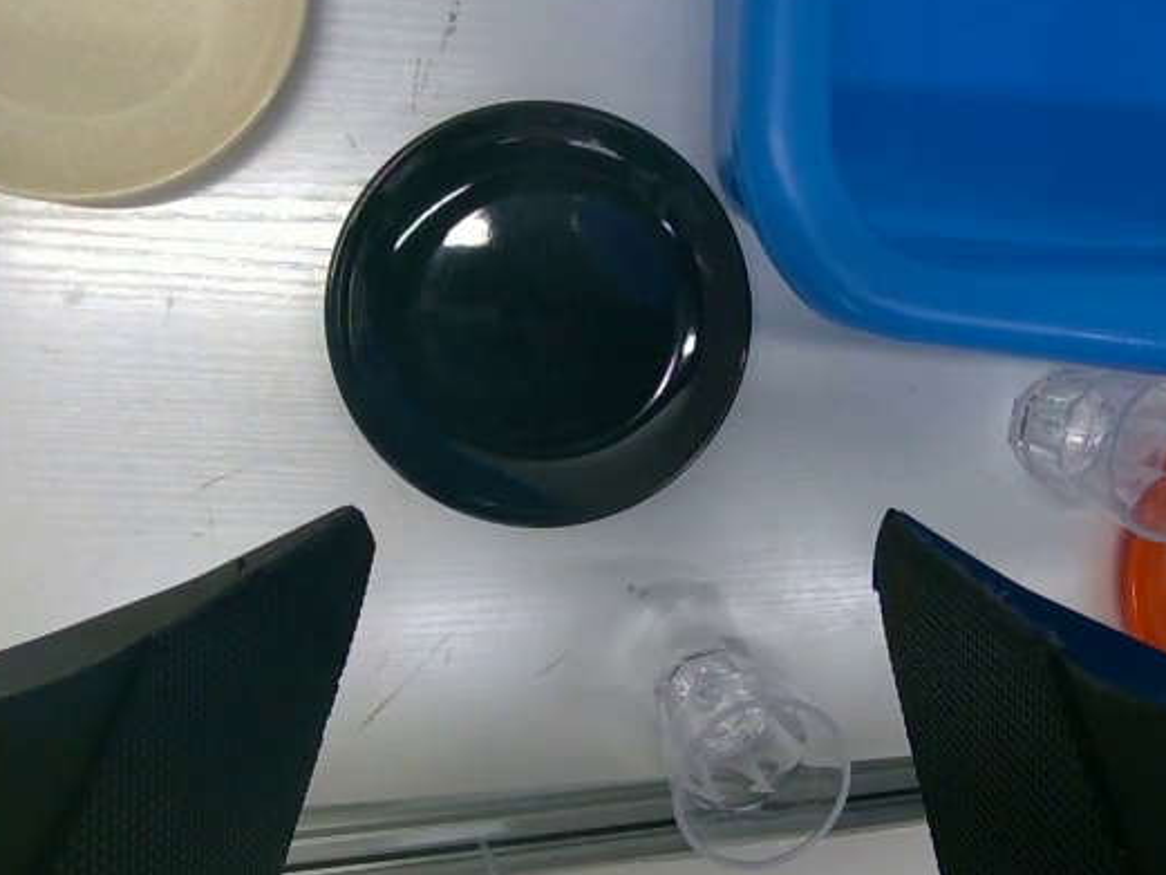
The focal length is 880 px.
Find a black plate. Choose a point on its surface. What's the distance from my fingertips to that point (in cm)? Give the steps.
Where the fingertips would meet: at (617, 522), depth ≈ 14.9 cm
Black plate: at (542, 309), depth ≈ 32.0 cm
Forward = object depth − fingertip depth = 32.0 − 14.9 = 17.1 cm
Right of the fingertips ≈ -3.4 cm
Down from the fingertips ≈ -5.8 cm
Distance = √(forward² + right² + down²) = √(17.1² + (-3.4)² + (-5.8)²) = 18.4 cm
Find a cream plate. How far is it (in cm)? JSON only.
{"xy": [124, 14], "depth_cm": 27.9}
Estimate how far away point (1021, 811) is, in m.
0.088
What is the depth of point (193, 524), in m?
0.312
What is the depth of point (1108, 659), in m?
0.084
